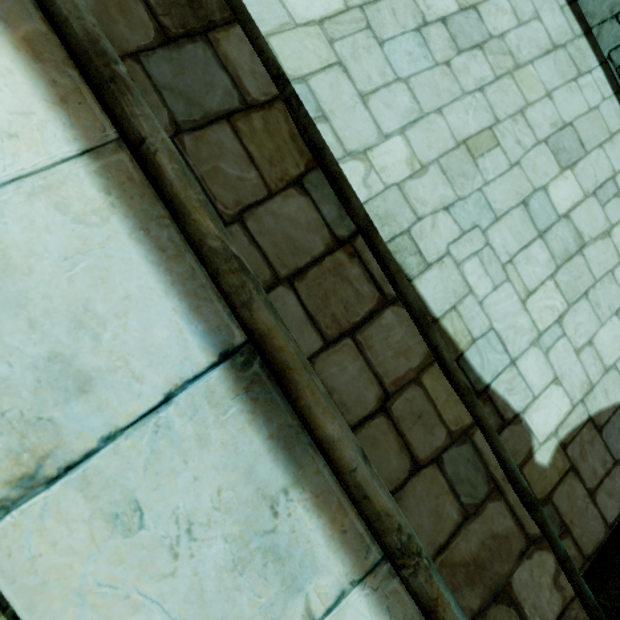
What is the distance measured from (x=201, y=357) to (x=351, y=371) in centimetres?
129

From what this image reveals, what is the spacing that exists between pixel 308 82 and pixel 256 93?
1.05 m

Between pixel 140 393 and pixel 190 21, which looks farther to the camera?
pixel 190 21

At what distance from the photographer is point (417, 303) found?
2213 mm

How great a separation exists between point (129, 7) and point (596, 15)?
13.8ft

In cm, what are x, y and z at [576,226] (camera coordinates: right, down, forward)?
(241, -76, 365)

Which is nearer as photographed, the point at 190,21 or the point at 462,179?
the point at 190,21

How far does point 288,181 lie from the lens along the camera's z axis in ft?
6.72

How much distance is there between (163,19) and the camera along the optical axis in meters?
1.90

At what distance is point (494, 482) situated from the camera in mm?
2330

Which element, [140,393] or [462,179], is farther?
[462,179]

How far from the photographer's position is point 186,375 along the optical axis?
2.90 feet

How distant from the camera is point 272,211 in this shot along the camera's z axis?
203 centimetres

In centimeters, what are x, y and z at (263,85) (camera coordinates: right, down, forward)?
(-23, -112, 204)

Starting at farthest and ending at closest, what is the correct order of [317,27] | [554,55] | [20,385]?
[554,55], [317,27], [20,385]

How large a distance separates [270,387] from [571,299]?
3525mm

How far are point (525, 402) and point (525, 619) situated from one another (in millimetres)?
1444

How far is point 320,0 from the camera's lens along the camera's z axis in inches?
117

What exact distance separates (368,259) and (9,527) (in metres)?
1.73

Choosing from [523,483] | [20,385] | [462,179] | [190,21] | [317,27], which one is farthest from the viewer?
[462,179]

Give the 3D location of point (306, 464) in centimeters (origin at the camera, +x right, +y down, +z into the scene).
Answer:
(-1, 33, 95)

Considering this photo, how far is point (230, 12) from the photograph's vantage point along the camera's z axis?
2.01 m

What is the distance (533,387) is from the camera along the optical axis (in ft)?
11.0
